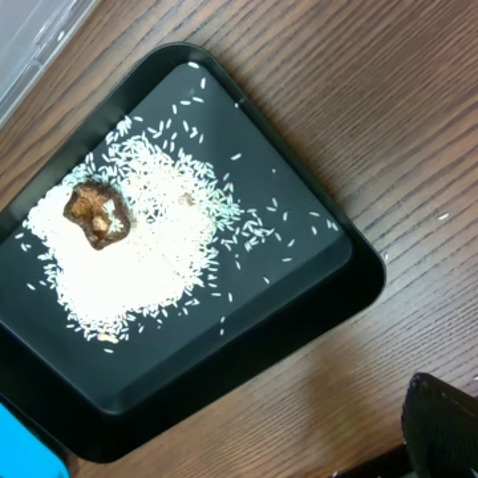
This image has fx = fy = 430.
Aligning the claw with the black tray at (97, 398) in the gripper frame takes 83 mm left and 201 mm down.
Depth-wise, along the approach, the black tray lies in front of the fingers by 199 mm.
